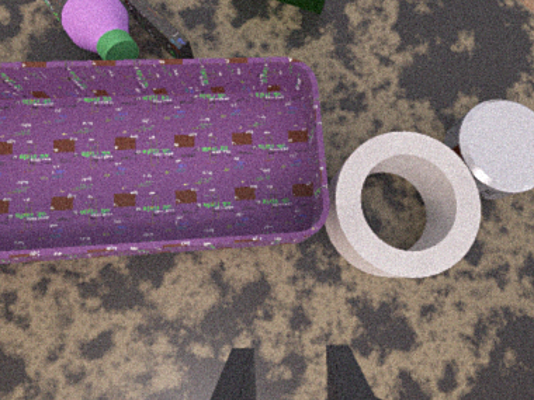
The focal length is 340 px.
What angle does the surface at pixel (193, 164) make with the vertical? About 90 degrees
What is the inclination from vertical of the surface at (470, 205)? About 90 degrees
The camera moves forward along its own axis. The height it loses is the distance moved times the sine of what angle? About 78 degrees
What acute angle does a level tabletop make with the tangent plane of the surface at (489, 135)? About 0 degrees
